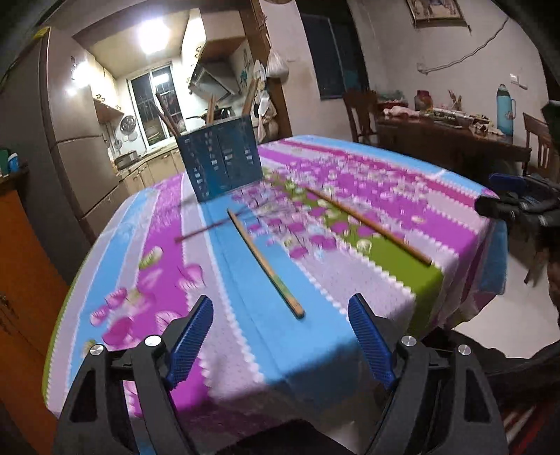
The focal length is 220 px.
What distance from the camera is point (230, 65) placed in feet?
5.868

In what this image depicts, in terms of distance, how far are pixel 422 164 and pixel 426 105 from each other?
70.51 inches

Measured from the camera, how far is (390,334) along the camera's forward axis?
0.073 m

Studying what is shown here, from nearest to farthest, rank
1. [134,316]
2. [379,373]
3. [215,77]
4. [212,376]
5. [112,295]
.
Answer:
[379,373], [212,376], [134,316], [112,295], [215,77]

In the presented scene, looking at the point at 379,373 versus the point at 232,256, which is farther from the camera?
the point at 232,256

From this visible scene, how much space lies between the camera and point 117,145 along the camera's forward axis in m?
2.407

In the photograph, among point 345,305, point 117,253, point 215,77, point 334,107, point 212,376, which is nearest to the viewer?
point 212,376

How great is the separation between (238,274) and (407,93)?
245.2cm

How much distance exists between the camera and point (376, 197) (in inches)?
11.30

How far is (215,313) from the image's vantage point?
178mm

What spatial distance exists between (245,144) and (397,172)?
0.969 feet

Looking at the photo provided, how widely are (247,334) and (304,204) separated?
206mm

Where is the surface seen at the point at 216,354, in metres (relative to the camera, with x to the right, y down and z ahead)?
(-0.048, 0.089, 0.143)

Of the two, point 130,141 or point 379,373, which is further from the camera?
point 130,141

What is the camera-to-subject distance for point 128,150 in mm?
2547

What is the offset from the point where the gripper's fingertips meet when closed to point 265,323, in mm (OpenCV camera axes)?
(-11, 32, 31)

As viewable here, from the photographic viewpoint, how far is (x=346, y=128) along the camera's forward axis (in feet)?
5.862

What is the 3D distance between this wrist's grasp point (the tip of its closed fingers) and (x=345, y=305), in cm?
6.3

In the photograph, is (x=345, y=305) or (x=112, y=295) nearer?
(x=345, y=305)

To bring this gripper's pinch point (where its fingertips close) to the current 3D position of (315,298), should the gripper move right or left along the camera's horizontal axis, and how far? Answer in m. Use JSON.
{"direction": "right", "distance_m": 0.030}

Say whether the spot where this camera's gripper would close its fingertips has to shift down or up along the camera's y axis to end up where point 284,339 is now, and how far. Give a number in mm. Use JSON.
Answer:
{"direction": "down", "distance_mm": 39}

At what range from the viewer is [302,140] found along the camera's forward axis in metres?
0.727

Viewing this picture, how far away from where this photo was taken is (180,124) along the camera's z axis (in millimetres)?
2926

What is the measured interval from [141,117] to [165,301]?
3718 mm

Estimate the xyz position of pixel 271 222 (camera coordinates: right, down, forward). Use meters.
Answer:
(-0.010, -0.022, 0.285)

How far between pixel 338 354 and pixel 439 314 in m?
0.146

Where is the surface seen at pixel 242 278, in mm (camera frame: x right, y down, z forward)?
(-36, 39, 208)
